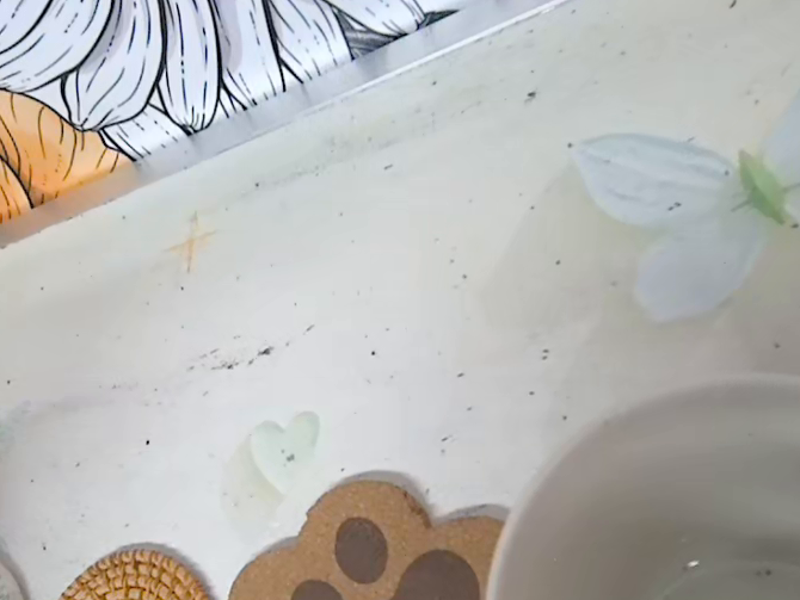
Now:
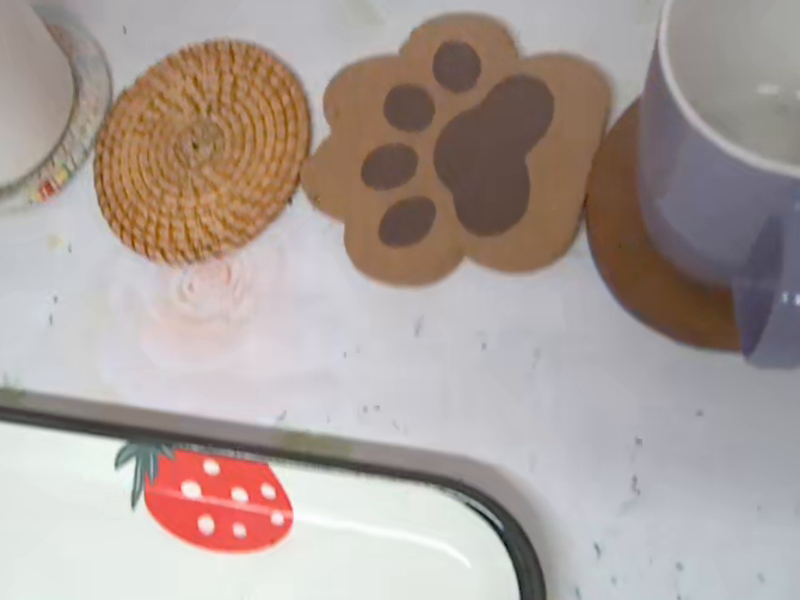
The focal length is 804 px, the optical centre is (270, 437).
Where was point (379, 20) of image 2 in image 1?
[278, 498]
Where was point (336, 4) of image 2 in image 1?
[234, 485]
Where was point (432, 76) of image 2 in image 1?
[337, 566]
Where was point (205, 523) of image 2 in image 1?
out of view
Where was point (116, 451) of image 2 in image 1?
out of view
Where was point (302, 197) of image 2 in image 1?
out of view
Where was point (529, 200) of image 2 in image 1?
out of view
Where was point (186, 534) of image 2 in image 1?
out of view
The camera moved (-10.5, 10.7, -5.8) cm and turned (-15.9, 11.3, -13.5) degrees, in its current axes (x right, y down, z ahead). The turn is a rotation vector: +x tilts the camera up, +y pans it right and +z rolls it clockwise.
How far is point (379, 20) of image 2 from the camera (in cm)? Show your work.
In image 1: (278, 498)
Lens distortion: small, but non-square pixels can throw off triangulation
Depth by eye ≈ 37.1 cm
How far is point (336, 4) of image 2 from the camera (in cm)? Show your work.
In image 1: (234, 485)
Lens distortion: small, but non-square pixels can throw off triangulation
Depth by eye ≈ 38.0 cm
